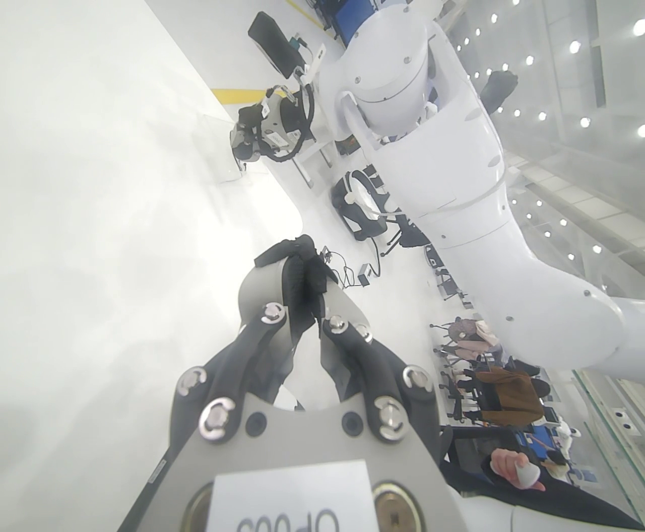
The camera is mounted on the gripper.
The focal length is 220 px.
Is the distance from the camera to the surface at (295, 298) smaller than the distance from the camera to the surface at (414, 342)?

yep

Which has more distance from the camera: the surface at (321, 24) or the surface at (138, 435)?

The surface at (321, 24), by depth.

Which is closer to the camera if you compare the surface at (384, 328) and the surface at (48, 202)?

The surface at (48, 202), by the look of it.

